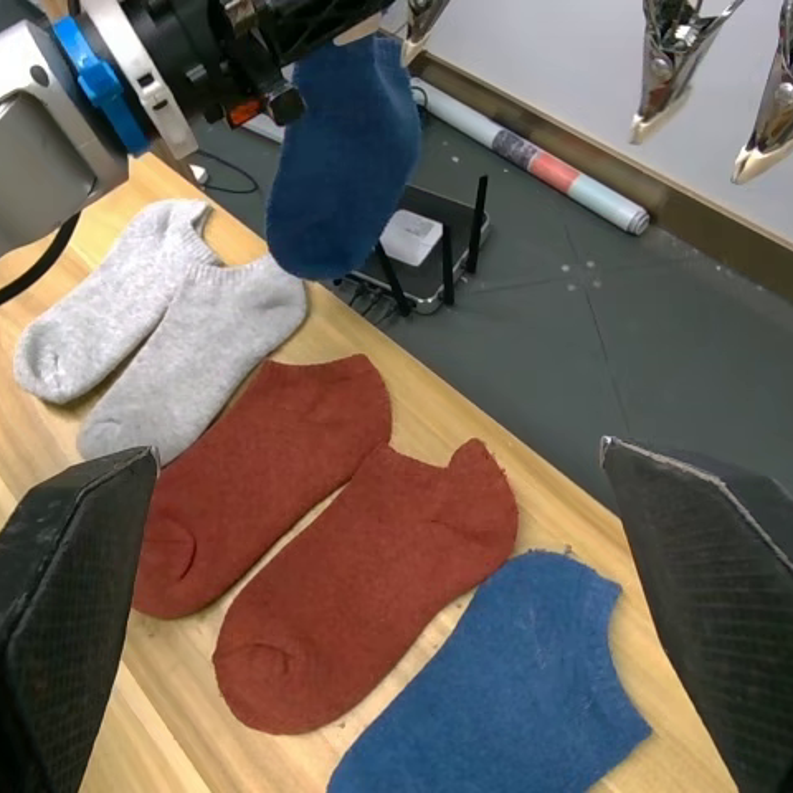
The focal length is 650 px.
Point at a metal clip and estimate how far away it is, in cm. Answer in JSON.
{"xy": [679, 37], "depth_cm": 19.5}
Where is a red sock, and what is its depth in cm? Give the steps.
Pixel: (415, 532)
Endpoints: (231, 707), (491, 456)
Apparent span = sqrt((491 - 231)**2 + (707 - 456)**2) = 361 px
True span ~ 19.1 cm
Distance from the camera = focal length * true span / apparent span = 650 * 19.1 / 361 = 34.4 cm
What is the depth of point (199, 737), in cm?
33.1
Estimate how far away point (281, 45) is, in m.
0.231
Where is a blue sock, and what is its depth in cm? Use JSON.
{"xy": [517, 709], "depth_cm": 30.7}
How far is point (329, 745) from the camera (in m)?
0.318
